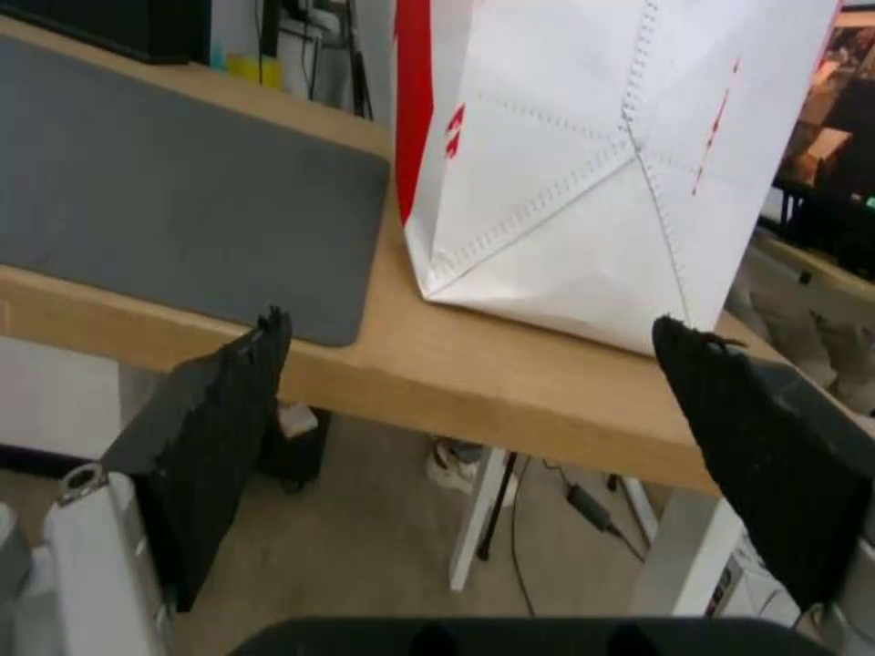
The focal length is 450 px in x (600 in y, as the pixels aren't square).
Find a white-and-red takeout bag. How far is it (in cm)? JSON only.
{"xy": [584, 164], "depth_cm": 24.5}
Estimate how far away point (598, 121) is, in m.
0.240
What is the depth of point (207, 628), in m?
0.862
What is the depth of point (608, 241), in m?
0.256
